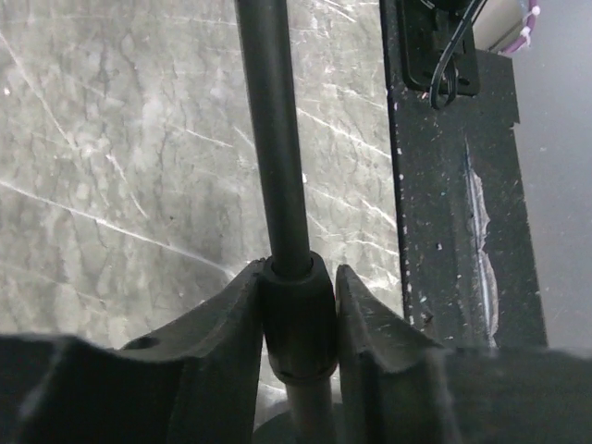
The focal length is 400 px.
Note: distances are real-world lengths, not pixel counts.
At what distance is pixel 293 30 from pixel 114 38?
12.6cm

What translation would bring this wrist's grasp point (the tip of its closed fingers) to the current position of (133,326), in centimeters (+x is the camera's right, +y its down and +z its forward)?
(-9.5, 4.1, 8.1)

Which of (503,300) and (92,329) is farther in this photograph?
(503,300)

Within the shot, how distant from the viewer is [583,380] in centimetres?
3.1

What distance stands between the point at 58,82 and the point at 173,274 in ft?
0.452

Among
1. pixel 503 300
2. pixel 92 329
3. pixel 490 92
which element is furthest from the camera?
pixel 490 92

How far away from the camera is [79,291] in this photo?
0.749 ft

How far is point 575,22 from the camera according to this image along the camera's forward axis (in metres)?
0.395

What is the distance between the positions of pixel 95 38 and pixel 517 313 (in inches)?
13.92

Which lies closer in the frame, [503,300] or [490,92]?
[503,300]

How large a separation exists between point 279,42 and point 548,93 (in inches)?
14.42

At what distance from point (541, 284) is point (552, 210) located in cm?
6.7

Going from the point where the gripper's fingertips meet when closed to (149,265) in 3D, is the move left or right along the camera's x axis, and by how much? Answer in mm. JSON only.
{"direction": "left", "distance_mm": 89}

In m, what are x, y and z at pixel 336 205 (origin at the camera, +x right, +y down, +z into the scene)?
(0.029, -0.011, 0.280)

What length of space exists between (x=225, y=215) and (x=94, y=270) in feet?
0.264

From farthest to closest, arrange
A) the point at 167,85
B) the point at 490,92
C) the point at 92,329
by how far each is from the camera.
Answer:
the point at 490,92
the point at 167,85
the point at 92,329

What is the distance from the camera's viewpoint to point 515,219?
1.025ft

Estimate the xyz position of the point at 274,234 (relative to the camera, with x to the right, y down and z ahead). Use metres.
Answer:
(-0.006, 0.004, 0.116)

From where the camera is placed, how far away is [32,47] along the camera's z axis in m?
0.254

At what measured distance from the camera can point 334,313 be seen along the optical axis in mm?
127

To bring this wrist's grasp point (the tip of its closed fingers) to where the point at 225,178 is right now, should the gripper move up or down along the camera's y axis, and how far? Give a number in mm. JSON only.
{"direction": "up", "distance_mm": 46}

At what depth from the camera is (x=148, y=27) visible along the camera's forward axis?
277 millimetres

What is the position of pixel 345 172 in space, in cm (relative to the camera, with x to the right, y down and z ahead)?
(3.6, -3.6, 28.8)

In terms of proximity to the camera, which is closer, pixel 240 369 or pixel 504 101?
pixel 240 369

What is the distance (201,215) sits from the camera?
25.5 cm

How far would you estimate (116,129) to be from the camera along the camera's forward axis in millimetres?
255

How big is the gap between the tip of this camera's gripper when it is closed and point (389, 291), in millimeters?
144
